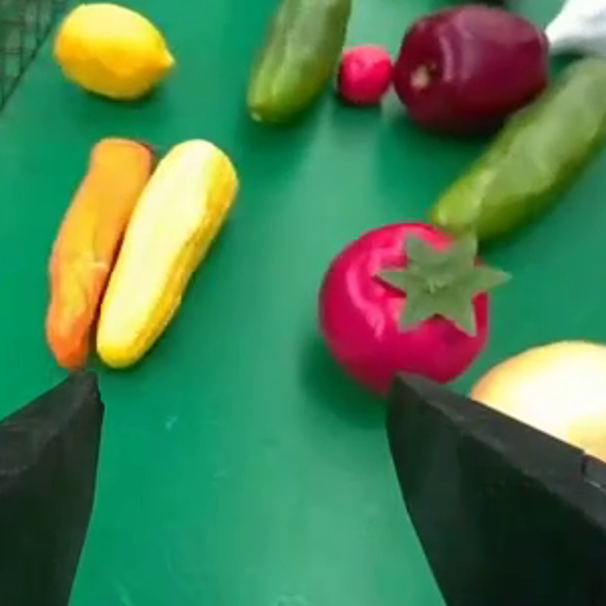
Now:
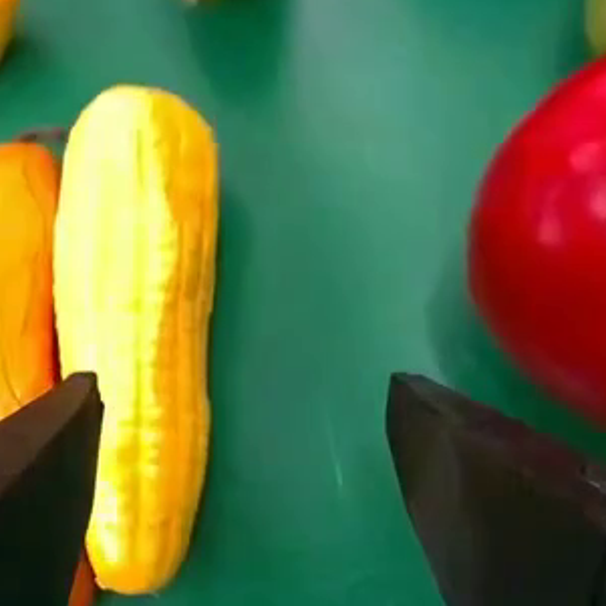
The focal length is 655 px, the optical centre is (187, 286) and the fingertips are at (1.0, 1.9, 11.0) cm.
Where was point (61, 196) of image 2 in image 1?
[151, 179]
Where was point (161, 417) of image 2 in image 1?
[162, 287]
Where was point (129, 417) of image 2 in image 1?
[150, 280]
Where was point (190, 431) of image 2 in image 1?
[170, 302]
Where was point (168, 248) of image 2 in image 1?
[196, 223]
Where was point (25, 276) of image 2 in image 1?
[118, 206]
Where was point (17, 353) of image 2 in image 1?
[103, 236]
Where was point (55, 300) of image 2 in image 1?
[128, 224]
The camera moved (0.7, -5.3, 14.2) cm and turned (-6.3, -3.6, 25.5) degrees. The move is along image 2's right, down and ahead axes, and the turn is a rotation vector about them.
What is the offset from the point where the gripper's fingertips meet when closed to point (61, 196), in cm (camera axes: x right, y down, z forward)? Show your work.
Same point in image 1: (151, 179)
Lens distortion: small
With the camera's turn undone = (151, 179) rotated by (6.3, 3.6, -25.5) degrees = (131, 124)
Parallax in y = 124 - 196 = -72 px
Pixels from centre = 124 - 286 = -162 px
Depth = (focal length * move down - pixels from centre * move ahead) / parallax = (655 * (-5.3) - (-162) * 14.2) / (-72) = (-3471.5 - (-2300.4)) / (-72) = -1171.1 / (-72) = 16.3 cm
Right of the camera = (x - centre x) * depth / focal length = (61 - 187) * 16.3 / 655 = -3.1 cm
Down from the camera = (y - centre y) * depth / focal length = (196 - 286) * 16.3 / 655 = -2.2 cm
From the fingertips = (right, down, depth) - fingertips = (-3.1, -2.2, 16.3) - (1.0, 1.9, 11.0) = (-4.1, -4.1, 5.3) cm
Would the fingertips close on that exact spot? no
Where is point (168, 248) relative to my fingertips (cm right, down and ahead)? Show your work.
Same point in image 1: (196, 223)
Lens distortion: small
With the camera's turn undone = (196, 223) rotated by (6.3, 3.6, -25.5) degrees = (192, 145)
Parallax in y = 145 - 248 = -103 px
Pixels from centre = 145 - 286 = -141 px
Depth = (focal length * move down - pixels from centre * move ahead) / parallax = (655 * (-5.3) - (-141) * 14.2) / (-103) = (-3471.5 - (-2002.2)) / (-103) = -1469.3 / (-103) = 14.3 cm
Right of the camera = (x - centre x) * depth / focal length = (168 - 187) * 14.3 / 655 = -0.4 cm
Down from the camera = (y - centre y) * depth / focal length = (248 - 286) * 14.3 / 655 = -0.8 cm
From the fingertips = (right, down, depth) - fingertips = (-0.4, -0.8, 14.3) - (1.0, 1.9, 11.0) = (-1.4, -2.7, 3.3) cm
Would the fingertips close on that exact spot? no
